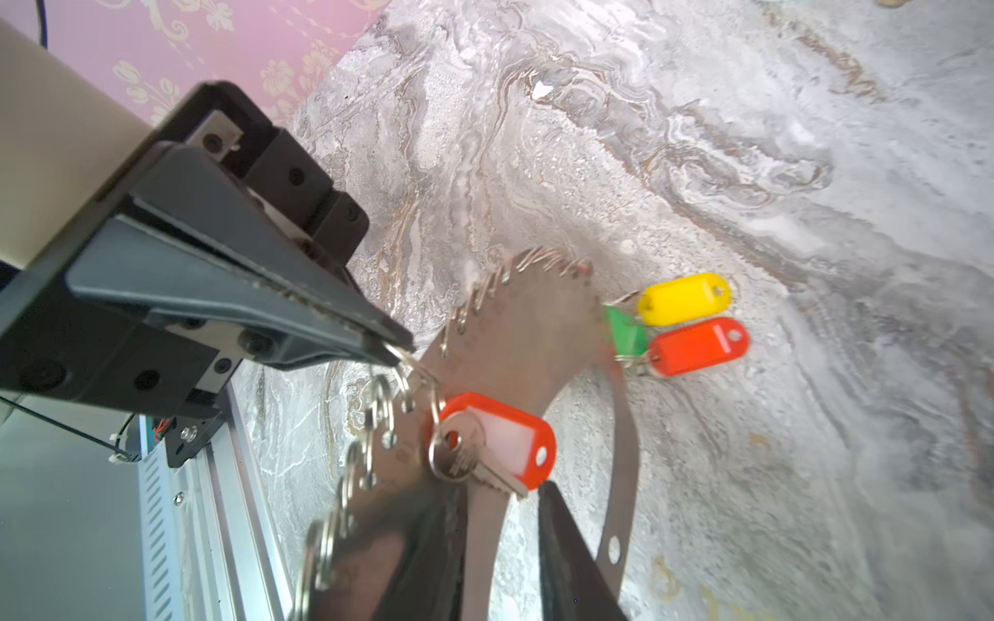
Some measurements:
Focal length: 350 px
If the red-tagged key at (495, 446) were knocked directly away from the yellow tag at (686, 298), would it slide toward the right or left edge of the picture? Answer: left
Would the lens need a longer focus distance for the yellow tag at (686, 298) than for the red-tagged key at (495, 446)? Answer: yes
Going to the red-tagged key at (495, 446) after the orange tag at (699, 347), would the gripper head left or right? Answer: left
